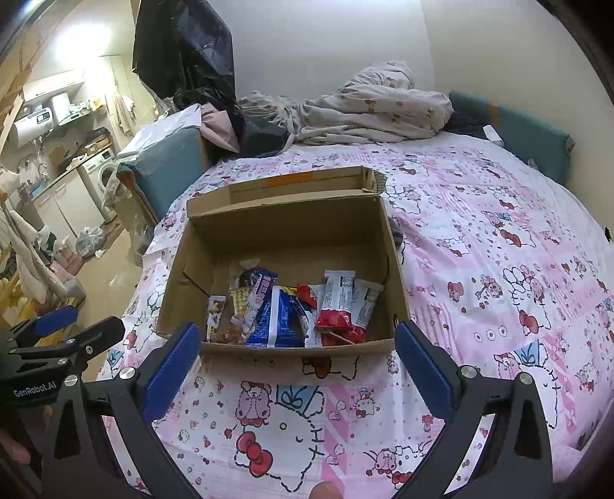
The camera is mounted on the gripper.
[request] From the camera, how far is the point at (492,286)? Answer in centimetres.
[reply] 27.4
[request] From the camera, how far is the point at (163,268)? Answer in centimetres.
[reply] 47.4
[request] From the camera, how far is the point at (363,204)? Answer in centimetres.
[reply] 29.9
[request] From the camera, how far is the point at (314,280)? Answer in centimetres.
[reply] 34.8
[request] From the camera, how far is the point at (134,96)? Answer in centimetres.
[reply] 209.1
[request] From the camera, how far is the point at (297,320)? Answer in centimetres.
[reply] 29.4
